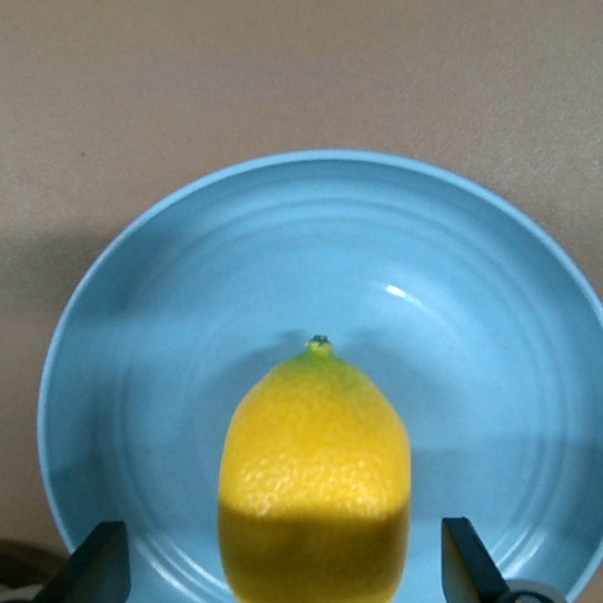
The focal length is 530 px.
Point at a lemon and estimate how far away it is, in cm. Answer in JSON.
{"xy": [314, 488], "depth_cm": 14.3}
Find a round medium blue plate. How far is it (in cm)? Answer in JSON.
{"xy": [497, 346], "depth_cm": 18.6}
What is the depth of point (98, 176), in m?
0.189
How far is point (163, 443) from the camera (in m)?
0.199
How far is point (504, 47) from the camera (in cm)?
17.5
